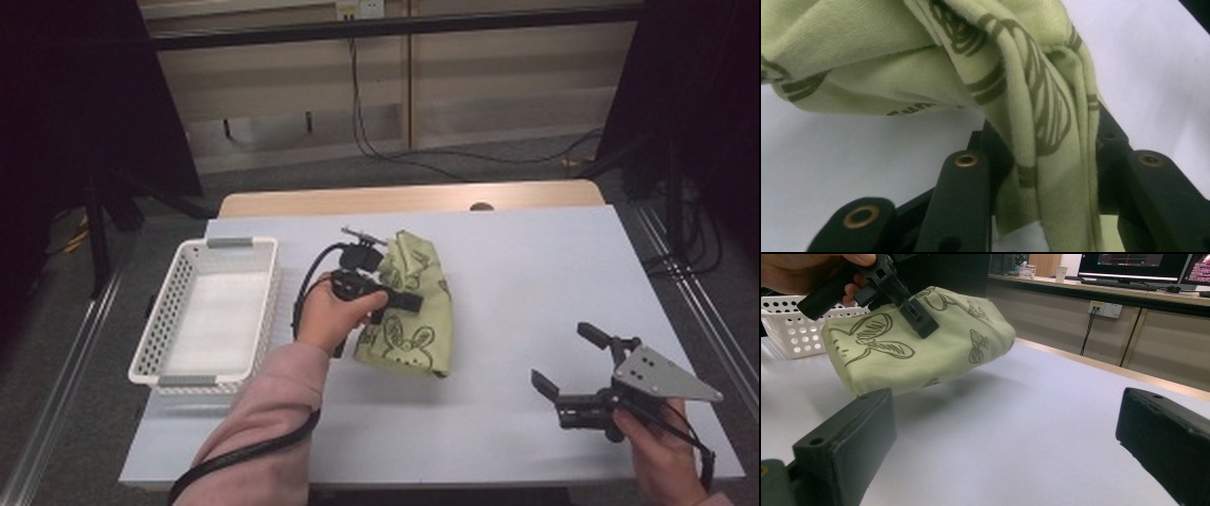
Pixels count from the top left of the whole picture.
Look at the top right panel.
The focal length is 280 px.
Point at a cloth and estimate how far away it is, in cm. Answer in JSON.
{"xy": [936, 27], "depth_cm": 6.9}
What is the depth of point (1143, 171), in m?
0.07
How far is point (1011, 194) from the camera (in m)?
0.07
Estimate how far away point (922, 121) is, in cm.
16.9
